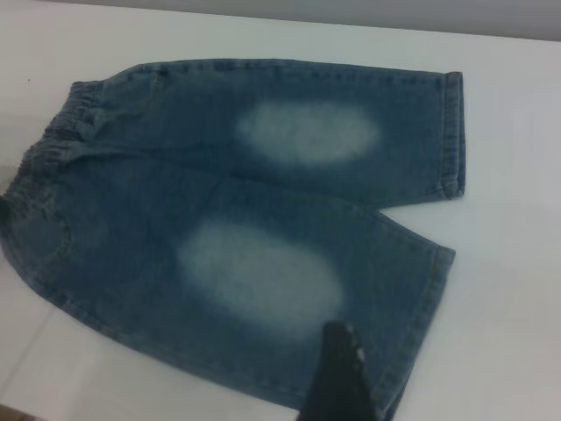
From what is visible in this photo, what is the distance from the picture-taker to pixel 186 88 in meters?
0.722

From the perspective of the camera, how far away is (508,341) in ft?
1.574

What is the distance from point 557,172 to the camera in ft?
1.848

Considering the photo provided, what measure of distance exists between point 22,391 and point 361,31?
0.595 m

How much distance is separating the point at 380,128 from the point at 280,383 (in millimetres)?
317

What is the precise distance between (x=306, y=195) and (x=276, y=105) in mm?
150

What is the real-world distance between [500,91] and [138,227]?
1.477 feet

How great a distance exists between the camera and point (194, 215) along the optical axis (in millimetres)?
602

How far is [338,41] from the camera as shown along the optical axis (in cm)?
72.6

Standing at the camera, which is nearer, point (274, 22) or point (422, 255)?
point (422, 255)

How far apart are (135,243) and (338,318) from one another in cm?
24.3

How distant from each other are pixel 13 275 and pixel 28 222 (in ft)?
0.219

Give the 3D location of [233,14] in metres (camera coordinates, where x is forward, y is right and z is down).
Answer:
(0.829, -0.065, -0.310)

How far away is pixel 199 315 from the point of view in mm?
536

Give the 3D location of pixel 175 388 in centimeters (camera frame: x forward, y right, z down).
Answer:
(50.2, -9.4, 16.3)

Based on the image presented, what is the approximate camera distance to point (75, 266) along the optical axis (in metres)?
0.592

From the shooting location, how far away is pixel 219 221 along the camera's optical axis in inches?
23.30

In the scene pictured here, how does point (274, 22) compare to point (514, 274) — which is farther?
point (274, 22)

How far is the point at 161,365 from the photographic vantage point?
20.37 inches

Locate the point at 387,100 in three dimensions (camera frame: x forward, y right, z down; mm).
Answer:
(651, 135, -140)
